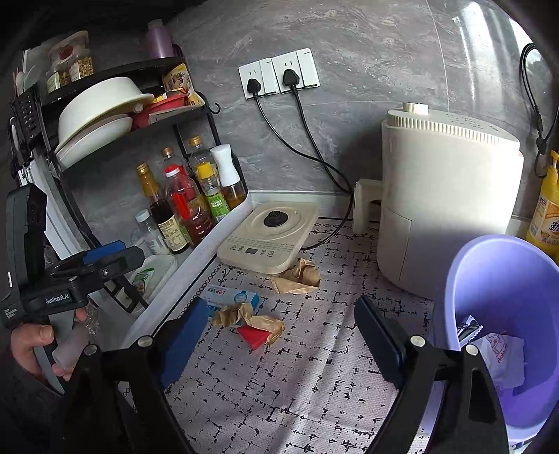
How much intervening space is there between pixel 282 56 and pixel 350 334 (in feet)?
1.701

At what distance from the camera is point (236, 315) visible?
0.273m

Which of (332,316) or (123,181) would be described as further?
(123,181)

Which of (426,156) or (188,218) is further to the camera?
(188,218)

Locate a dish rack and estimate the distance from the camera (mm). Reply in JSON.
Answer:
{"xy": [125, 134], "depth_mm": 286}

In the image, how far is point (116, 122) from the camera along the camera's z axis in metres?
0.247

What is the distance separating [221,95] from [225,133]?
106 millimetres

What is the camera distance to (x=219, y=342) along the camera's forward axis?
0.986 feet

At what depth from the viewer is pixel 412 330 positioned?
24.2 cm

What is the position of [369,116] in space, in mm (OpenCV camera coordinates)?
(176, -242, 344)

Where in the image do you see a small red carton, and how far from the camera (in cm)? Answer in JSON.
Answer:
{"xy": [254, 336], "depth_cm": 26.6}

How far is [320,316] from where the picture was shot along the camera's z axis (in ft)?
1.002

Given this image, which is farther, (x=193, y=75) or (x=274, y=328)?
(x=193, y=75)

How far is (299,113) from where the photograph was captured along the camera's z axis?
1.320ft

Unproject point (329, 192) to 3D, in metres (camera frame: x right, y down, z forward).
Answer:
(0.120, -0.111, 0.497)

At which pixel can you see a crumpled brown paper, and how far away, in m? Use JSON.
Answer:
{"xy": [250, 320], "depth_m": 0.259}

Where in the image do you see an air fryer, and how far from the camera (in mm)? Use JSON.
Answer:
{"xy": [447, 196], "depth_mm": 173}

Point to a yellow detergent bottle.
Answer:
(547,213)

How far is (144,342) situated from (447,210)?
277 mm

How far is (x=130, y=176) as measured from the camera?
18.09 inches

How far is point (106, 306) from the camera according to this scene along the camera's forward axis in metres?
0.403

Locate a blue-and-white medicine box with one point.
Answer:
(232, 298)

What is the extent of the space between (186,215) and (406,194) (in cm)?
43.4
